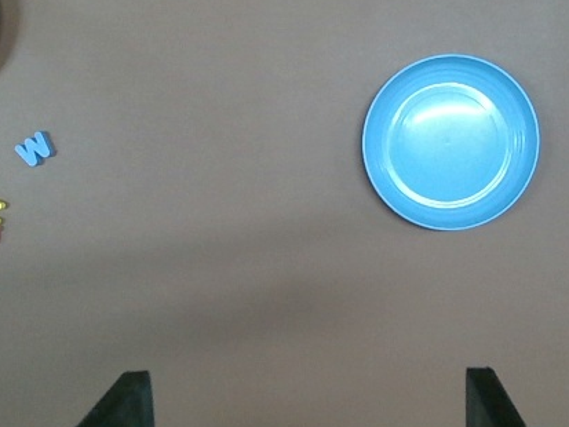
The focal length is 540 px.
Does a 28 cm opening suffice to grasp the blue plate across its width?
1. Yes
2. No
1
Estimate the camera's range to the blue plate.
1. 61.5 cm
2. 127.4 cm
1
